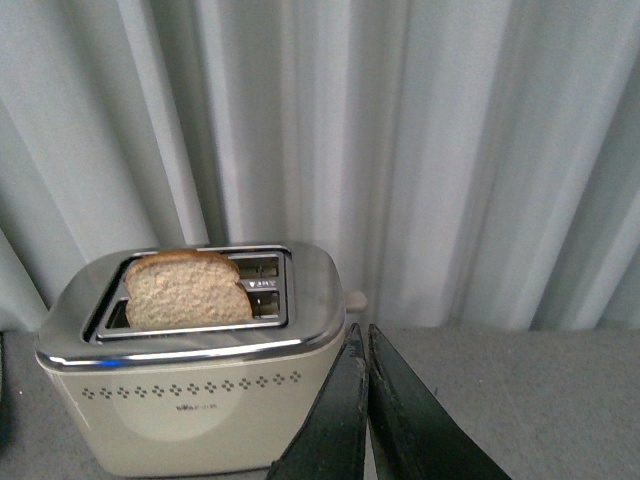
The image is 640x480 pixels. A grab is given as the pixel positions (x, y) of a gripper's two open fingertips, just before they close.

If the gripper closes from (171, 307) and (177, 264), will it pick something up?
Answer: Yes

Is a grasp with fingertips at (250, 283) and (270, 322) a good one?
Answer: No

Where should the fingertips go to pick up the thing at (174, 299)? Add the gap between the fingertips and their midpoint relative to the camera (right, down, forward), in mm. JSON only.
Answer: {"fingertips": [[234, 310], [247, 267]], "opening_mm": 57, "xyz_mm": [-68, 36, 339]}

